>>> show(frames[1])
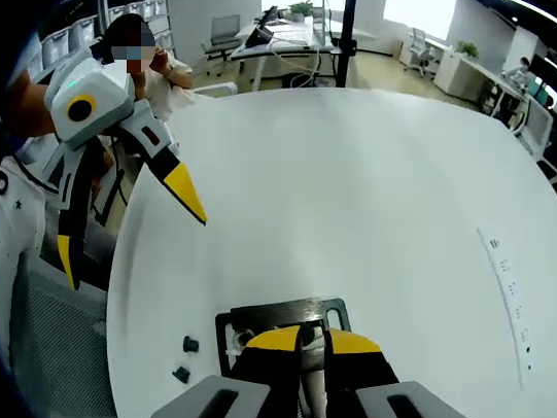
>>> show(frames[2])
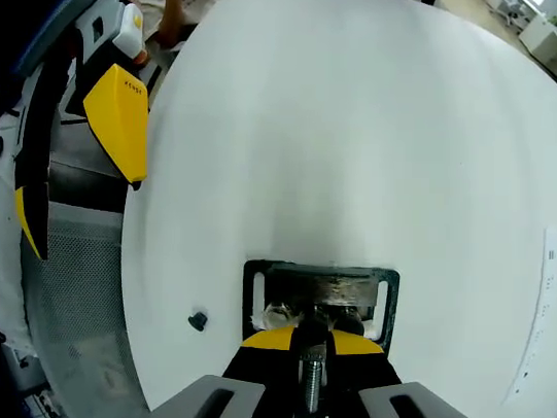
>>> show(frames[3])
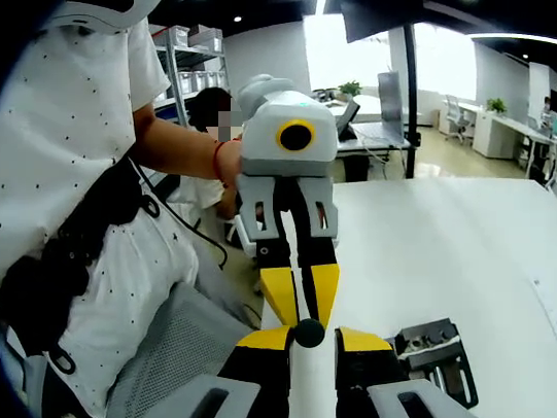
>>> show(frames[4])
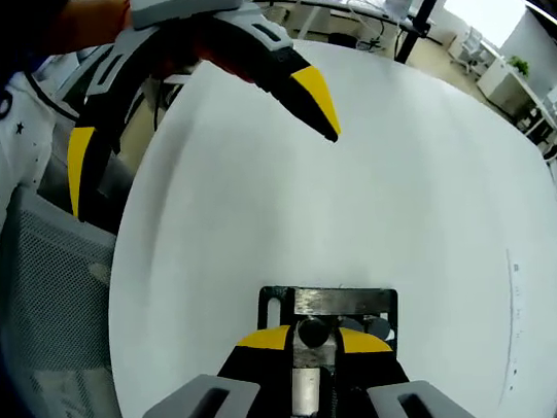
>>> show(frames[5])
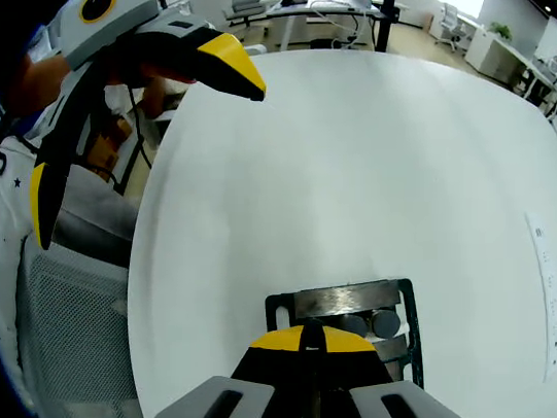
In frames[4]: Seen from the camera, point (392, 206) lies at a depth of 232 mm.
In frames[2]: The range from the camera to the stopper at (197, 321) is 183 mm.
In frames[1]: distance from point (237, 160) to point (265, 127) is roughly 102 mm
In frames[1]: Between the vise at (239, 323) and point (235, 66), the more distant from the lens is point (235, 66).
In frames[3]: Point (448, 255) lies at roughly 348 mm from the camera.
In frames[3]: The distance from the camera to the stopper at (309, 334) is 104 mm.
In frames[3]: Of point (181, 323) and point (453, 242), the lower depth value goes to point (181, 323).
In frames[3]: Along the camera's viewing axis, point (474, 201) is 471 mm out.
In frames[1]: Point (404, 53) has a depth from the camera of 2896 mm.
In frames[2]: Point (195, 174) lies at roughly 219 mm from the camera.
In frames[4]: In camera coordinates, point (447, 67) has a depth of 2071 mm.
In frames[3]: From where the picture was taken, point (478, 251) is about 327 mm away.
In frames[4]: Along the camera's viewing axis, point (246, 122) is 276 mm out.
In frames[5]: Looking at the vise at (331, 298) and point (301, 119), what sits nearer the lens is the vise at (331, 298).
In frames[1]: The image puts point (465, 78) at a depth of 2040 mm.
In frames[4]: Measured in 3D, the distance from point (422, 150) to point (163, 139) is 378 mm.
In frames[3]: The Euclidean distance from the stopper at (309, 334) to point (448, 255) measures 416 mm.
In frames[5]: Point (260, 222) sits 226 mm from the camera.
